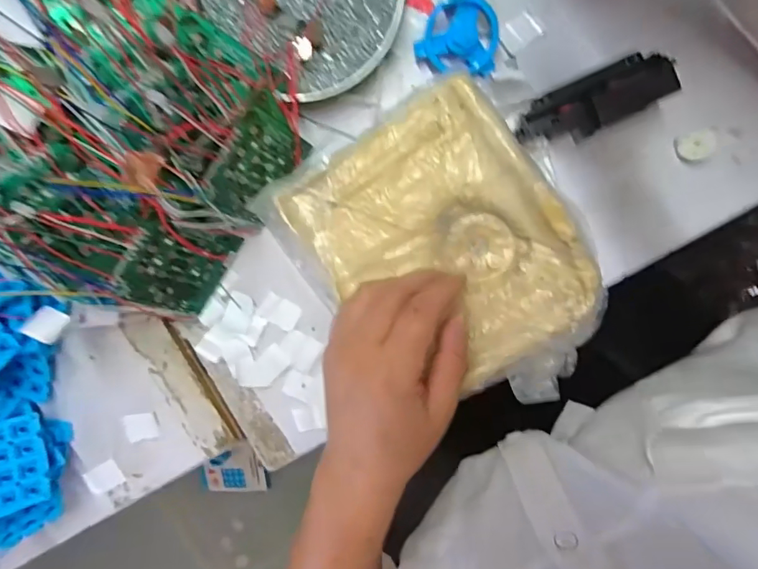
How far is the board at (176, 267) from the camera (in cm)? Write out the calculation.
Edge pixels: (118, 262), (220, 281)
Physical size ≈ 7.0 cm
Size in the image = √((220 - 118)² + (281 - 262)²) = 104 px
Focal length ≈ 490 px
Distance from the camera = focal length × physical size / size in the image = 490 × 7.0 / 104 = 33.0 cm
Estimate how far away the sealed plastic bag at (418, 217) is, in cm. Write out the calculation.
Edge pixels: (368, 130), (556, 374)
Physical size ≈ 20.3 cm
Size in the image = √((556 - 368)² + (374 - 130)²) = 308 px
Distance from the camera = focal length × physical size / size in the image = 490 × 20.3 / 308 = 32.3 cm
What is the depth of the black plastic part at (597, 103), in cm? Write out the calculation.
Edge pixels: (516, 137), (674, 66)
Physical size ≈ 11.3 cm
Size in the image = √((674 - 516)² + (137 - 66)²) = 173 px
Distance from the camera = focal length × physical size / size in the image = 490 × 11.3 / 173 = 32.0 cm
